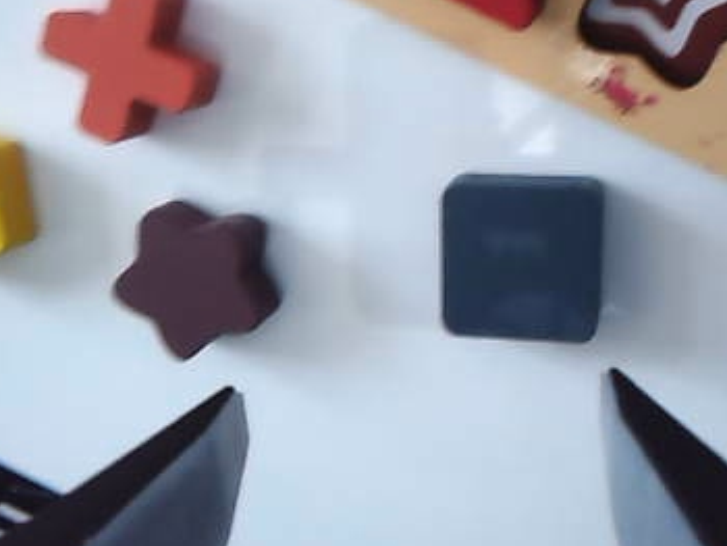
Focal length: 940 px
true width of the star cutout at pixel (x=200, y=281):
1.3 inches.
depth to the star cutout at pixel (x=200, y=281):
7.7 inches.
